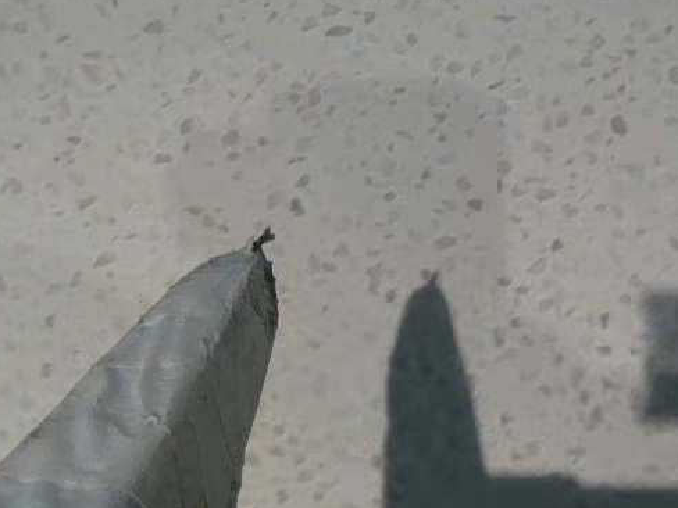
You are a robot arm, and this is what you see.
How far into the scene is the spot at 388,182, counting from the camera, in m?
Around 0.200 m.
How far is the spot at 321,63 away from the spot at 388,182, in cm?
Around 3.3 cm.
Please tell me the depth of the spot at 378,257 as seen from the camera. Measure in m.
Around 0.196 m.
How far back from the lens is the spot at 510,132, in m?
Around 0.195 m.
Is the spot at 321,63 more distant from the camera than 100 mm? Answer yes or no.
Yes.
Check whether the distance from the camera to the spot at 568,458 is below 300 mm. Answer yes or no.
Yes.
